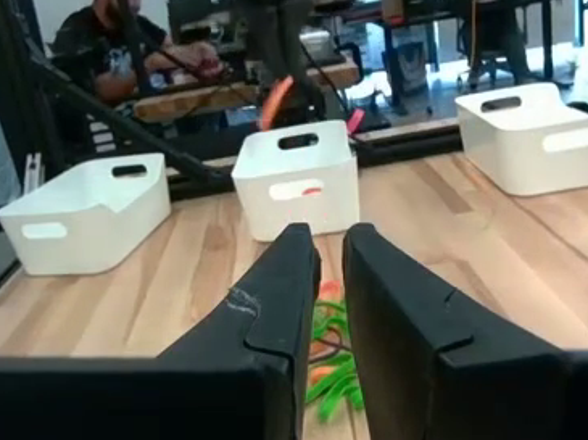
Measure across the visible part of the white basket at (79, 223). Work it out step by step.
True size ≈ 19.6 cm
Edge pixels: (17, 255), (166, 181)
Size in pixels = sqrt((166 - 17)^2 + (255 - 181)^2) = 166 px
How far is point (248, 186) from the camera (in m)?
0.554
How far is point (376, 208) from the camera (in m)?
0.622
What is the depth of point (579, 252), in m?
0.456
